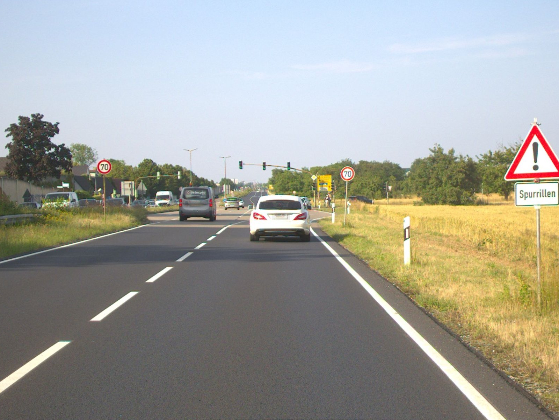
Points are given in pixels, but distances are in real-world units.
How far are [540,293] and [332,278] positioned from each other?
412cm

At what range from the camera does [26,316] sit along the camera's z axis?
14.8 meters

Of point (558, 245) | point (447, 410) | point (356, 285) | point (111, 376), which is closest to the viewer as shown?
point (447, 410)

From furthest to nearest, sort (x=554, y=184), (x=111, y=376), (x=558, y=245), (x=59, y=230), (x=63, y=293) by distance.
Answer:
(x=59, y=230) → (x=558, y=245) → (x=63, y=293) → (x=554, y=184) → (x=111, y=376)

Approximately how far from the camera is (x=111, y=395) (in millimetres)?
8954

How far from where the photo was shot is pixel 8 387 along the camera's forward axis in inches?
367

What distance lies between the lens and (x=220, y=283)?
19.7 m

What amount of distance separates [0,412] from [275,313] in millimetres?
6898

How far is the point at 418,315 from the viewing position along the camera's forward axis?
15.3m

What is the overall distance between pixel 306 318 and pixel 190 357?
3746 millimetres

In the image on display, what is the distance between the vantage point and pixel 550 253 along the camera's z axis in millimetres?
29435

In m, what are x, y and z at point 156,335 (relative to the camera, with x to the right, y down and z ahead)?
(-1.31, 1.32, 12.74)

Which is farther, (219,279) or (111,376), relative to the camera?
(219,279)

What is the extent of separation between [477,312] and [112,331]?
5101 mm

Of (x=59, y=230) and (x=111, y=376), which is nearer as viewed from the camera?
(x=111, y=376)

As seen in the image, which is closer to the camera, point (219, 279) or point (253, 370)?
point (253, 370)

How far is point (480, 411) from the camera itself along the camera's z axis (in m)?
8.26

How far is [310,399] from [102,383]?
1.78 metres

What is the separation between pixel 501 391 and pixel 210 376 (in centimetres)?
247

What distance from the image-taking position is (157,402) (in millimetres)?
8645

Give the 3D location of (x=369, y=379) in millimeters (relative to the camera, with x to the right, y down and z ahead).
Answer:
(736, 1378, 9783)

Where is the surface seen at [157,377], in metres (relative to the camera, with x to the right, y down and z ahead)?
(-1.01, 1.37, 9.87)

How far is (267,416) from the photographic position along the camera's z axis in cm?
820
